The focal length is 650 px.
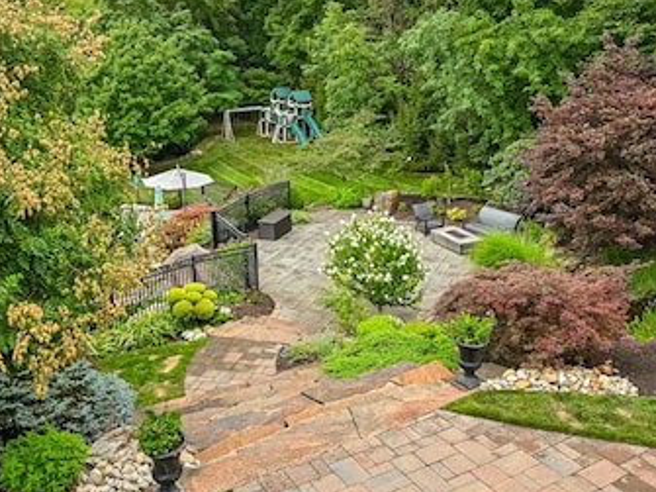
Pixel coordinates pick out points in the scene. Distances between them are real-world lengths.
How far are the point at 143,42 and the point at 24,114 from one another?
868 inches

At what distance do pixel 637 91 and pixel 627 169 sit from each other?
1.33m

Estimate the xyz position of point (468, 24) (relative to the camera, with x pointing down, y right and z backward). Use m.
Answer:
(-4.93, 3.13, -14.21)

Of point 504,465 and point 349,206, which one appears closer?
point 504,465

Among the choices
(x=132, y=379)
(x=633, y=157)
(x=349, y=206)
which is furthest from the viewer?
(x=349, y=206)

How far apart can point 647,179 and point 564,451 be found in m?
6.59

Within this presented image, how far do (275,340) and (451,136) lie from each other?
11011mm

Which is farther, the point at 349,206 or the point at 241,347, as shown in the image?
the point at 349,206

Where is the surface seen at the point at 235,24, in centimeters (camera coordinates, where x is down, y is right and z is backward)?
(-1138, -473, -3257)

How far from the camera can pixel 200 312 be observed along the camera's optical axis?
10.7 metres

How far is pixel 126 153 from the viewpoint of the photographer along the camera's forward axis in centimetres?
506

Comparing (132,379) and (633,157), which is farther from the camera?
(633,157)

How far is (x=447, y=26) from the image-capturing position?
15.4 metres

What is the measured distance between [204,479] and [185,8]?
28067 millimetres

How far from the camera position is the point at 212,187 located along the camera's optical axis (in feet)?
79.7

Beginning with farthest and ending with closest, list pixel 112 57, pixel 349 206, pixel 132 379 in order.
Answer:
1. pixel 112 57
2. pixel 349 206
3. pixel 132 379

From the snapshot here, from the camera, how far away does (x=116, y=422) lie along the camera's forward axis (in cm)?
612

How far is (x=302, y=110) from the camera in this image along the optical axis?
94.0ft

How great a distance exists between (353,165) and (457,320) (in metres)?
13.6

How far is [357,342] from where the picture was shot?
322 inches

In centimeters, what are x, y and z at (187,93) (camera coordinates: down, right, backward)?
(-619, -571, -2580)

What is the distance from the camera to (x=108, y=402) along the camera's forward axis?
6147mm

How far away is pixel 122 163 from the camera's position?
500 centimetres
